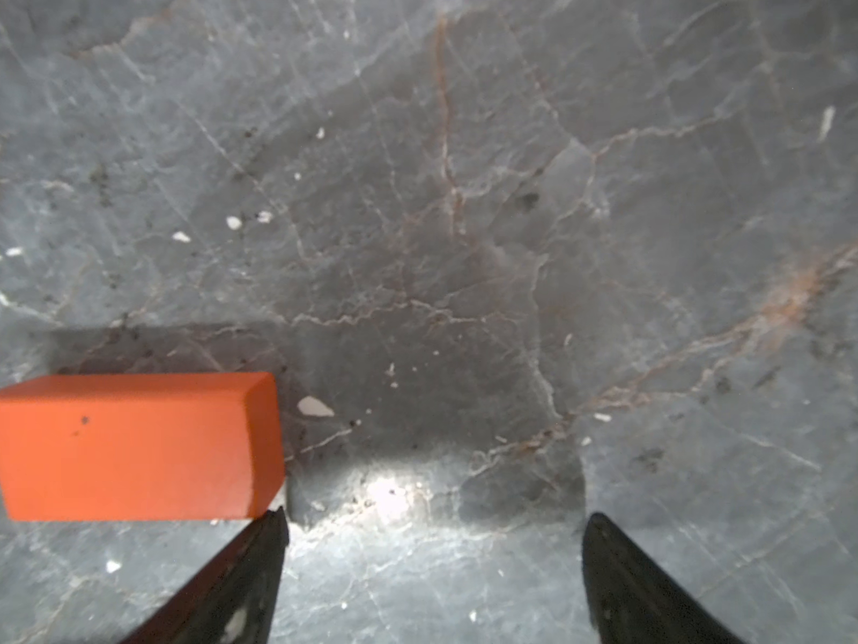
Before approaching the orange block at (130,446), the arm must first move seven centimetres left and three centimetres up.
